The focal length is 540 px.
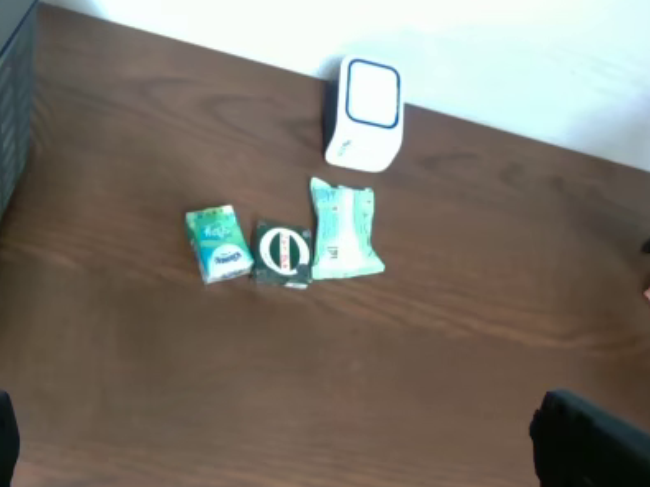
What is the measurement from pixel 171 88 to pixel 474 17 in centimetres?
38.9

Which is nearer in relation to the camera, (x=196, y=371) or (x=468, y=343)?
(x=196, y=371)

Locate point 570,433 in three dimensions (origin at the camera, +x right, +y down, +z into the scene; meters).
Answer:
(0.037, 0.029, 0.086)

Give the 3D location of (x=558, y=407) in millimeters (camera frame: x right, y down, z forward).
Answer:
(37, 26, 90)

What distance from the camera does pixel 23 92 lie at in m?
0.408

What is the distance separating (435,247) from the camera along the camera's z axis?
0.691 metres

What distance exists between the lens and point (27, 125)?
463mm

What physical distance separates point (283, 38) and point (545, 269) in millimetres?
464

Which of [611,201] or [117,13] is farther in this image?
[611,201]

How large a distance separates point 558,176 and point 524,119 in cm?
10.3

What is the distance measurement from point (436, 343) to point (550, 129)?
0.426 metres

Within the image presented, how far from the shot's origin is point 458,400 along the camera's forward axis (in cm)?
60.2

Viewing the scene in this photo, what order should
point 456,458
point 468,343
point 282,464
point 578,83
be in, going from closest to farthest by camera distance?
point 282,464
point 456,458
point 468,343
point 578,83

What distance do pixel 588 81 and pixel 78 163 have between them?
2.227ft

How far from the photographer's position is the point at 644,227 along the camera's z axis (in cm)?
86.4

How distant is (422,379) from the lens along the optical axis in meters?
0.597

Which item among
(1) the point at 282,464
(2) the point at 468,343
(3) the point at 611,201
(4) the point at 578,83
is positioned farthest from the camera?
(3) the point at 611,201

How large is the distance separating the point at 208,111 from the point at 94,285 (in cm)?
26.9

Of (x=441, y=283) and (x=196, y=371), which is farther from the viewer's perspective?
(x=441, y=283)

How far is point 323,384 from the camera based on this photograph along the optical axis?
0.551 m

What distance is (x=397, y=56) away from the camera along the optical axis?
0.730 m

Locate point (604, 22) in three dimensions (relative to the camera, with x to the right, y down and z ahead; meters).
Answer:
(0.343, -0.274, 0.689)

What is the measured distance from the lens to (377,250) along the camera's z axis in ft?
2.149
